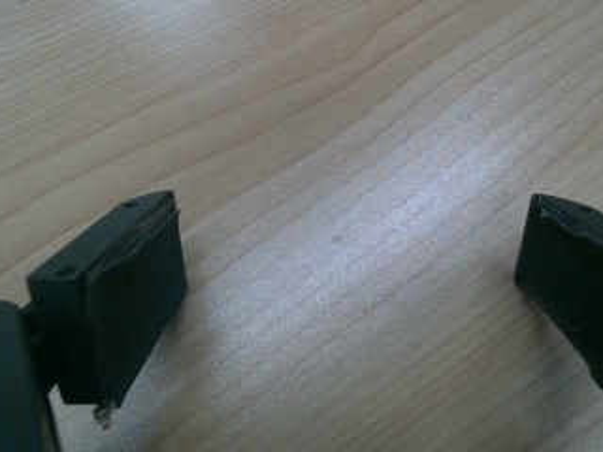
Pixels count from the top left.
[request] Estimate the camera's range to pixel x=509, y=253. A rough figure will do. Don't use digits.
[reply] one hundred four millimetres
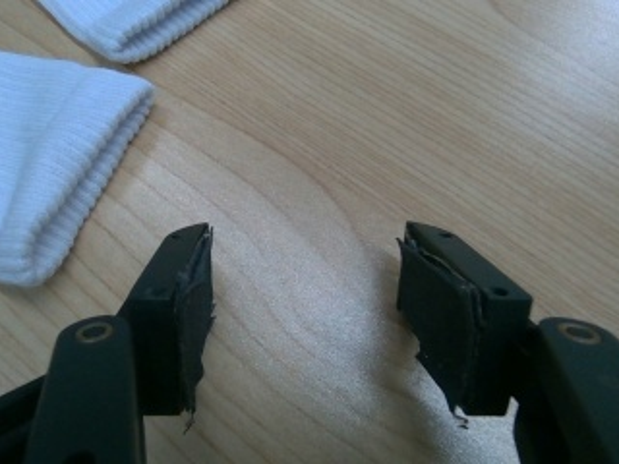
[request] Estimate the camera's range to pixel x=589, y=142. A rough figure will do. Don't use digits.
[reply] one hundred thirty-six millimetres
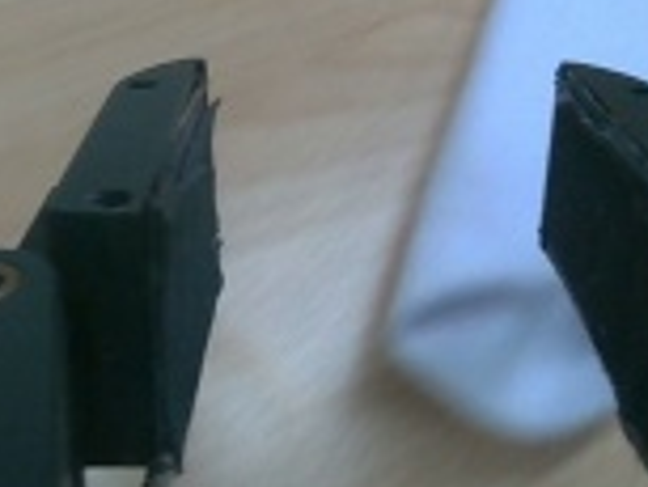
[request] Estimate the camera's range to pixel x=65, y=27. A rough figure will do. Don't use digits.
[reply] one hundred sixty-three millimetres
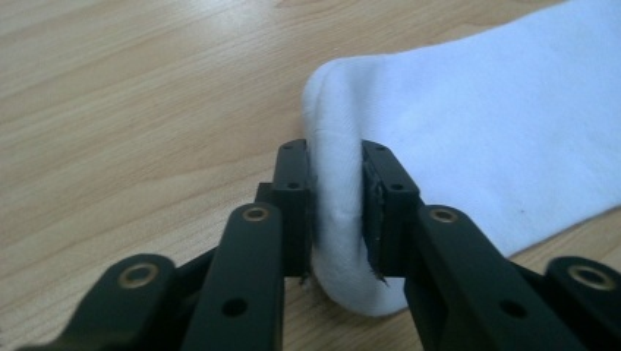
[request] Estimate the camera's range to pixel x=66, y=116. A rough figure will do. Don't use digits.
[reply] one hundred twenty-seven millimetres
